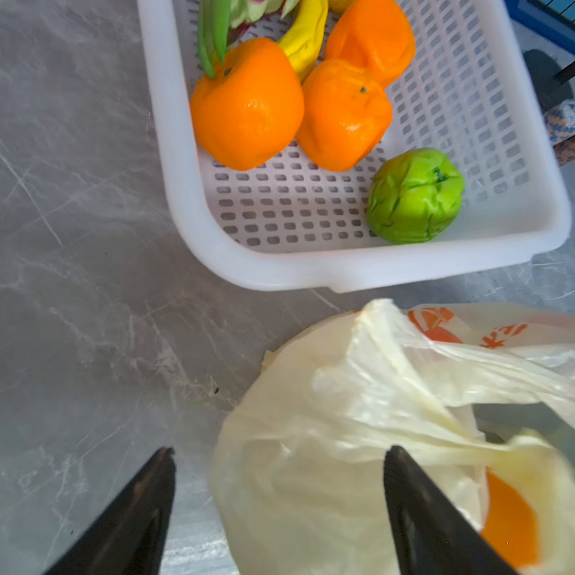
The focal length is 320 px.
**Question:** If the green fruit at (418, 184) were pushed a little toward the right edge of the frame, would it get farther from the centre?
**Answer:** yes

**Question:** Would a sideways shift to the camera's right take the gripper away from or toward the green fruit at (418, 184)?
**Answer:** toward

